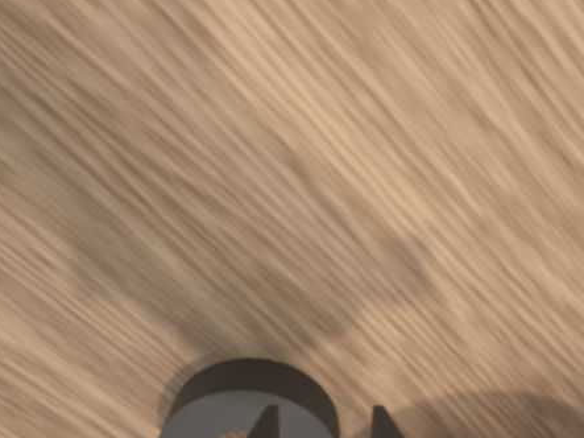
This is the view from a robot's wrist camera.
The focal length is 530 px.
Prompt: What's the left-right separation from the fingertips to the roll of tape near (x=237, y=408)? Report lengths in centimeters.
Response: 2.9 cm left, approximately.

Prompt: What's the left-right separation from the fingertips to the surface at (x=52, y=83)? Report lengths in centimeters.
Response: 7.9 cm left, approximately.

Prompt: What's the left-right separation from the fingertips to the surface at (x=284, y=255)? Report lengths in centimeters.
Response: 1.4 cm left, approximately.

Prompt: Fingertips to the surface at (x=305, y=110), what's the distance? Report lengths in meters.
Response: That's about 0.091 m.

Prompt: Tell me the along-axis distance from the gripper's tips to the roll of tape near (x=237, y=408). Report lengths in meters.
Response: The roll of tape near (x=237, y=408): 0.029 m.

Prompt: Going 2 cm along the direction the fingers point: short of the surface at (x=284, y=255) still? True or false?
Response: True

